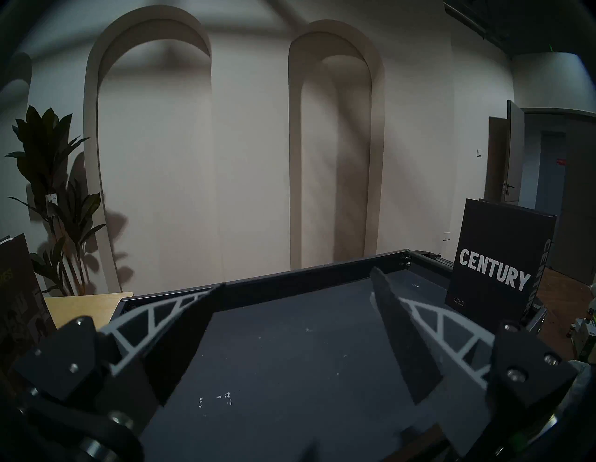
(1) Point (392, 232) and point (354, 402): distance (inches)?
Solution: 75.0 in
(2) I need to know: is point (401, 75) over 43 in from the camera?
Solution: Yes
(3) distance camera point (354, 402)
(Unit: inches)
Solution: 9.8 in
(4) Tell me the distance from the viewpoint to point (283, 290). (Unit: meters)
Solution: 0.471 m
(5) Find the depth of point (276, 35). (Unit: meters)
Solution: 1.311 m
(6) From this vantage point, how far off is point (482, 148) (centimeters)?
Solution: 242.3 cm
